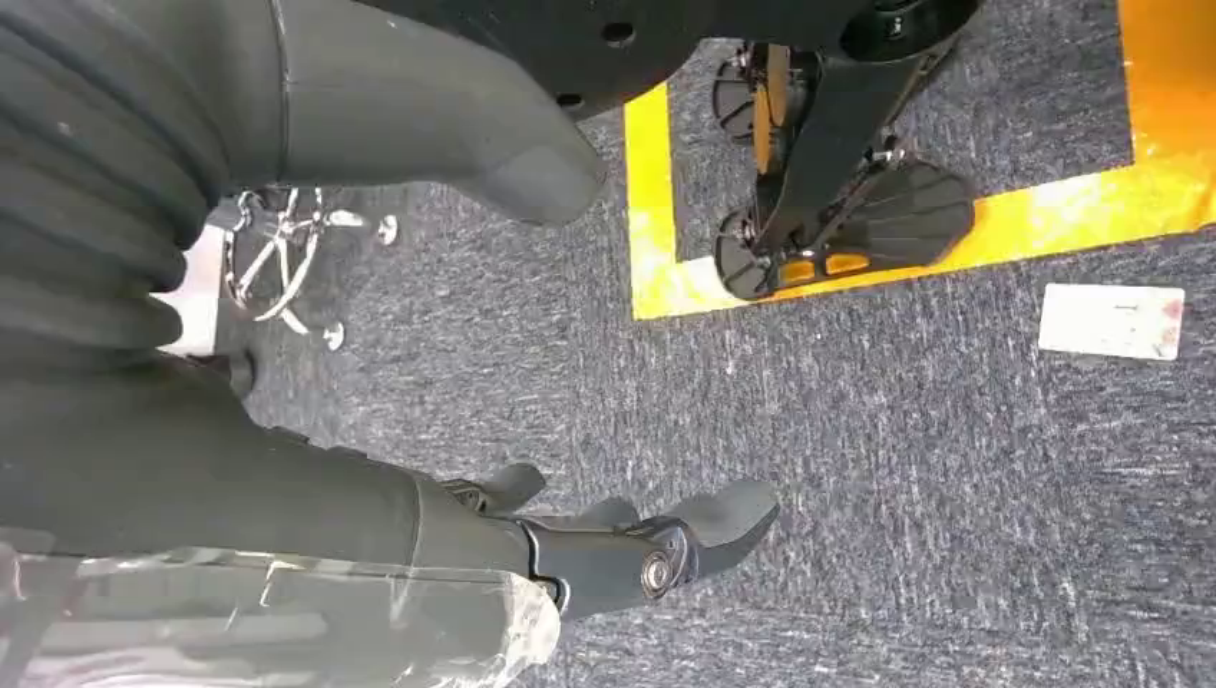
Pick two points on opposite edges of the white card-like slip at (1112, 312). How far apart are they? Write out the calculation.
Real size ≈ 5.7 cm
Endpoints: (1109, 356), (1114, 285)
Size in pixels = √((1114 − 1109)² + (356 − 285)²) = 71 px
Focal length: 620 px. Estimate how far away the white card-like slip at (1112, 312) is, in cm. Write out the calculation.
Depth = focal length × real size ÷ size in pixels = 620 × 5.7 ÷ 71 = 49.8 cm
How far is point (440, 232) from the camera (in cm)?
94.8
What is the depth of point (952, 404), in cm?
55.5
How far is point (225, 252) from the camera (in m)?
1.241
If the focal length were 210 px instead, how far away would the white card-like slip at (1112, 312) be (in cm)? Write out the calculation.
Depth = focal length × real size ÷ size in pixels = 210 × 5.7 ÷ 71 = 16.9 cm
